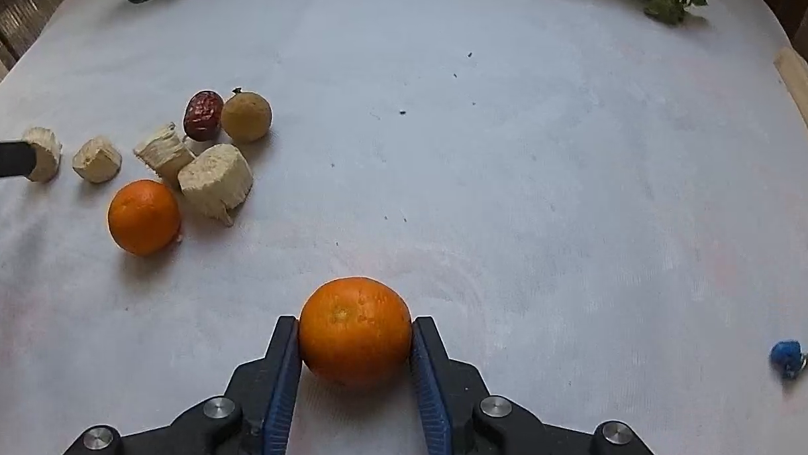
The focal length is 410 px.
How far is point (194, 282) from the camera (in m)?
0.153
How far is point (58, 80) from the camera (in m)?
0.275
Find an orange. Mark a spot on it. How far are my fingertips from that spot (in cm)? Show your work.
Where the fingertips would meet: at (351, 339), depth ~ 12.9 cm
Orange: at (353, 322), depth ~ 10.7 cm
Forward = object depth - fingertip depth = 10.7 - 12.9 = -2.2 cm
Right of the fingertips ~ 0.0 cm
Down from the fingertips ~ -1.1 cm
Distance = sqrt(forward**2 + right**2 + down**2) = sqrt((-2.2)**2 + 0.0**2 + (-1.1)**2) = 2.5 cm
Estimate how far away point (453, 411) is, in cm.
7.7
